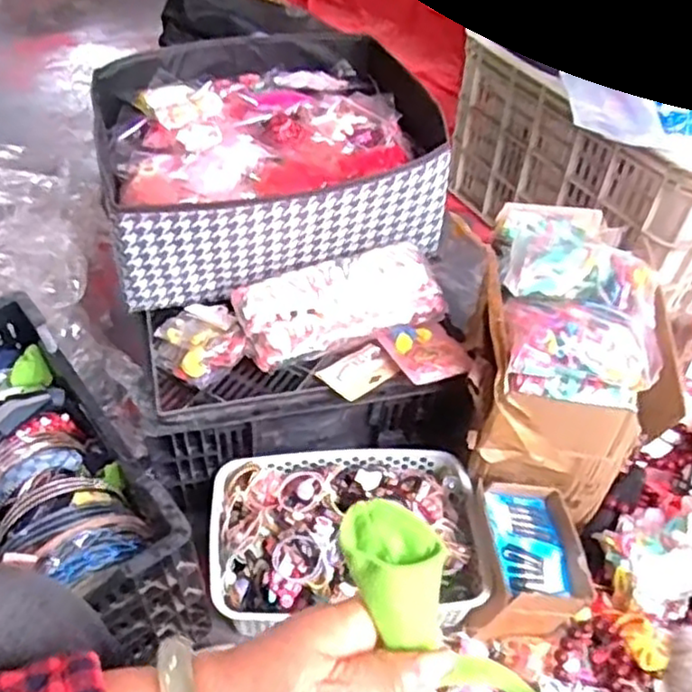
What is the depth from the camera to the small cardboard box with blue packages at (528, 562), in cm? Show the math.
Opposite edges: (526, 485), (526, 636)
Physical span across the line of sight ~ 16.6 cm
Span in the image = 636 - 485 = 151 px
Focal length ~ 710 px
Depth = focal length * physical span / span in the image = 710 * 16.6 / 151 = 78.1 cm
